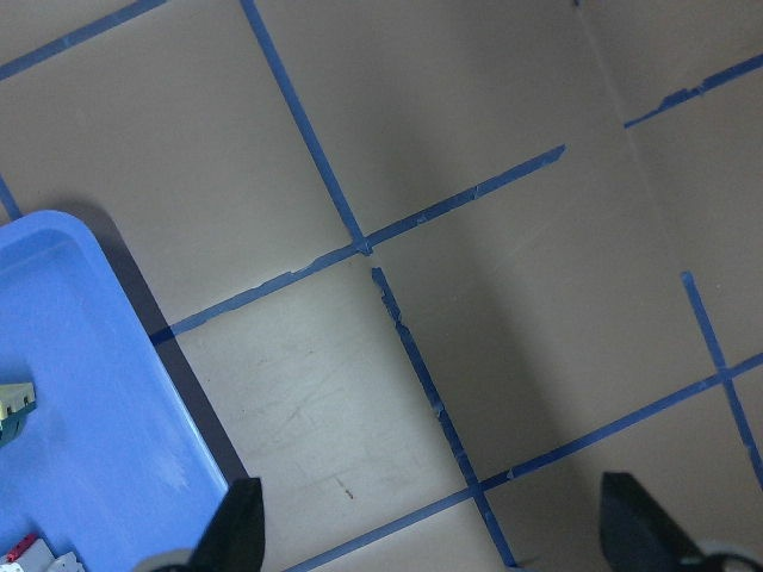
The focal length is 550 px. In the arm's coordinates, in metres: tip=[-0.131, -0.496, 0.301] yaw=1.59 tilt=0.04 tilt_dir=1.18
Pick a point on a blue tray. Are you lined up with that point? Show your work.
Blue tray: pixel (112, 473)
Going straight down, the gripper lands at: (385, 311)
Gap right in the image ≈ -0.234 m
Gap up in the image ≈ -0.137 m
Image right, in the arm's axes = (cos(yaw), sin(yaw)) = (cos(1.59), sin(1.59)) = (-0.019, 1.000)
Image up, in the arm's axes = (-sin(yaw), cos(yaw)) = (-1.000, -0.019)
Move = gap right × image right + gap up × image up = -0.234 × (-0.019, 1.000) + (-0.137) × (-1.000, -0.019) = (0.141, -0.231) m
Target = tip + move = (-0.131, -0.496) + (0.141, -0.231) = (0.010, -0.727) m
Distance to move = √(0.141² + (-0.231)²) = 0.271 m
Lined up (within 0.02 m)? 0.271 ≥ 0.02, so no
